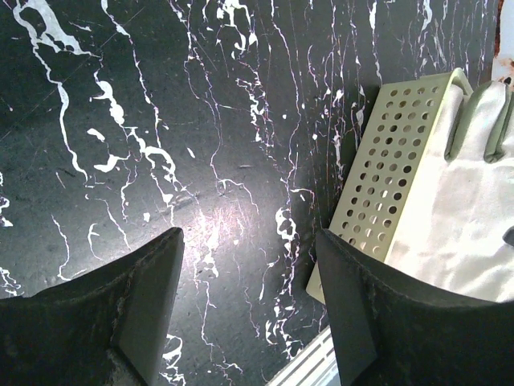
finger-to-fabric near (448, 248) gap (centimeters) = 28.8
